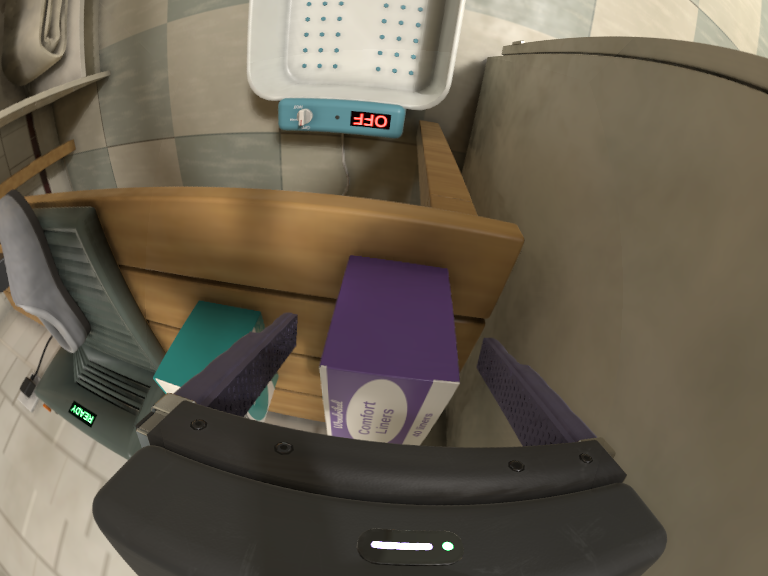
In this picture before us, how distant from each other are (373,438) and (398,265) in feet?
0.44

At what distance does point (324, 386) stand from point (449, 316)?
0.09m

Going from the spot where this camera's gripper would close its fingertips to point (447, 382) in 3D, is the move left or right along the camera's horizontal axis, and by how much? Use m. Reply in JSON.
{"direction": "right", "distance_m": 0.030}

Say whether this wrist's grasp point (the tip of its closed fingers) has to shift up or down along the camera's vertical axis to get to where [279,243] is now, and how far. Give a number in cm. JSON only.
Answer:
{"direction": "up", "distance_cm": 7.2}

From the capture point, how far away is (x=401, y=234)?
0.21 meters

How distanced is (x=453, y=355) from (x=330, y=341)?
6.9 cm

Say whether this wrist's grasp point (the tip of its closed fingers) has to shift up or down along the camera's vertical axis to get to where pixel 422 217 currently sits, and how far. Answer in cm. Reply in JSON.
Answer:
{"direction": "up", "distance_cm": 8.6}

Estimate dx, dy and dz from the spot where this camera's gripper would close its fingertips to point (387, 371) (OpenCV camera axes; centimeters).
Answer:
(-0.2, 0.6, -5.1)

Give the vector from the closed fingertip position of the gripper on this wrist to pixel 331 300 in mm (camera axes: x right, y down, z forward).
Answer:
(-50, -27, 61)

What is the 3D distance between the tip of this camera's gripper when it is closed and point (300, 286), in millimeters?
97

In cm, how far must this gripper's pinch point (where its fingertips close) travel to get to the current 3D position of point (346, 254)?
7.4

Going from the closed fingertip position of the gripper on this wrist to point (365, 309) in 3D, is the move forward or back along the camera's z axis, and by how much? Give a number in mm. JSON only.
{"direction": "back", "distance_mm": 19}

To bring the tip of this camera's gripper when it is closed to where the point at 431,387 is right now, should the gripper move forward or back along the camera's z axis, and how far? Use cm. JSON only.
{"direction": "back", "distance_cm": 4.9}

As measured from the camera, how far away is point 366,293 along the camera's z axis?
196mm

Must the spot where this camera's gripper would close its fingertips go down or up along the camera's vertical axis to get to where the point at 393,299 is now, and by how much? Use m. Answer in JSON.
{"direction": "up", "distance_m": 0.030}

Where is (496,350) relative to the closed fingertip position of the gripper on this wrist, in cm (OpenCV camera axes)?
(6.7, 0.2, -2.6)

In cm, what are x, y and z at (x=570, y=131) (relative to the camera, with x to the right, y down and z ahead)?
(15.9, -13.3, 20.1)

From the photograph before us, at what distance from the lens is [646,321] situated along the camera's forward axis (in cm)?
11.8

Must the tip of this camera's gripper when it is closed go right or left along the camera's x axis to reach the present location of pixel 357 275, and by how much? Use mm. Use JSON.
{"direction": "left", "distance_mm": 22}

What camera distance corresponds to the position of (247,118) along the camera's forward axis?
0.56m
